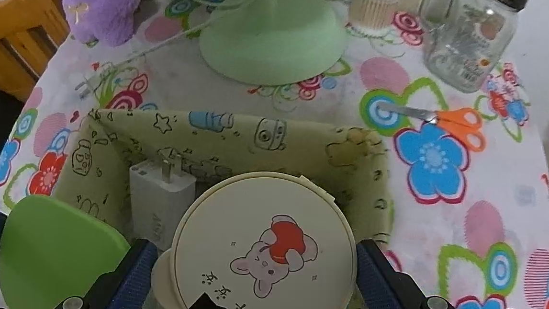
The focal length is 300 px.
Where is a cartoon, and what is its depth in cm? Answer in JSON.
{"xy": [285, 247], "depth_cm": 11.0}
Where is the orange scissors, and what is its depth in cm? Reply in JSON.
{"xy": [463, 124], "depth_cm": 25.3}
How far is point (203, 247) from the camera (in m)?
0.110
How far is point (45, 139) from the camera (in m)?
0.306
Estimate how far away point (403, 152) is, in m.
0.250
